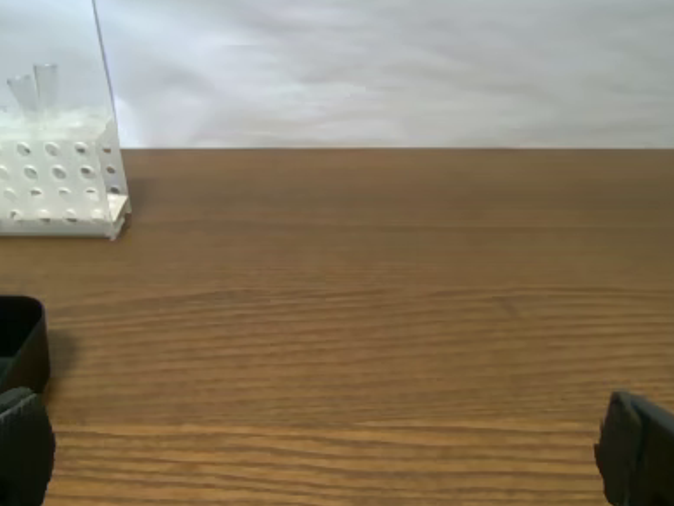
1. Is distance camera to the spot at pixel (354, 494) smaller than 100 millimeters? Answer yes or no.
No.
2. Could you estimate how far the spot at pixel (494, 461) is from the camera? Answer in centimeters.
29.5 centimeters.
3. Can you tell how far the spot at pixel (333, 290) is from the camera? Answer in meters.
0.415 meters.
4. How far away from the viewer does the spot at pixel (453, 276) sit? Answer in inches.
17.0 inches.
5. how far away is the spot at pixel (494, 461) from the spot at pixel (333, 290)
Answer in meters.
0.167 meters.
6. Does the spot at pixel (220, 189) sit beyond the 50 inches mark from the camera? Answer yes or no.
No.
